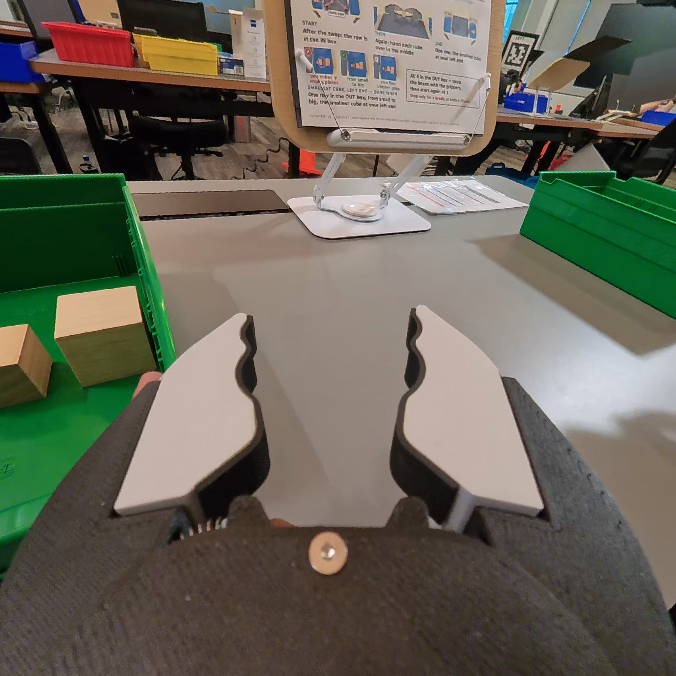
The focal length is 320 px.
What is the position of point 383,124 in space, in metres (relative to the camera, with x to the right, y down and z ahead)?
(0.057, -0.270, 0.402)

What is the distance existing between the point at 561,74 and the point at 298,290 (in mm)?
2908

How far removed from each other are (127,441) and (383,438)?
0.196 m

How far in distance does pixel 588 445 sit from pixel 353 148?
1.301 ft

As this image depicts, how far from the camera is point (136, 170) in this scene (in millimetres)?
1895

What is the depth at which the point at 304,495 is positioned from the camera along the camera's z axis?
20.4 cm

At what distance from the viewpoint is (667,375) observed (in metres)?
0.339

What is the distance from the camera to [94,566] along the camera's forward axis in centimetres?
5.2

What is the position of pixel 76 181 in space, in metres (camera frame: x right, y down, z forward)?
(-0.237, -0.142, 0.284)

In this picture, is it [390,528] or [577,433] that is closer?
[390,528]

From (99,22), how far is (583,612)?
452.1 centimetres

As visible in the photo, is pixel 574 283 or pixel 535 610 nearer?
pixel 535 610

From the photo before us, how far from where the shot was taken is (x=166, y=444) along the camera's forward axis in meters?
0.071

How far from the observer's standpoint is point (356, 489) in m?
0.211

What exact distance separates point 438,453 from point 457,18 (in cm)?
56.6

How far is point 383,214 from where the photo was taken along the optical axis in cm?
57.2

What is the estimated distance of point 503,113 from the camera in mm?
2050

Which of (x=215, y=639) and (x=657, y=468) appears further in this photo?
(x=657, y=468)

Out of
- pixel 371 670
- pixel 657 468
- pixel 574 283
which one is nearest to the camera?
pixel 371 670

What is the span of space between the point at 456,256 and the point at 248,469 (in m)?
0.491

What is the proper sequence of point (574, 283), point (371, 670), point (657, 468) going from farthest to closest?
point (574, 283) → point (657, 468) → point (371, 670)

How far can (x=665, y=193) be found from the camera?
1.804 feet

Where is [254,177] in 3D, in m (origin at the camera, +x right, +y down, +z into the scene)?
(-0.755, -1.443, 2.847)
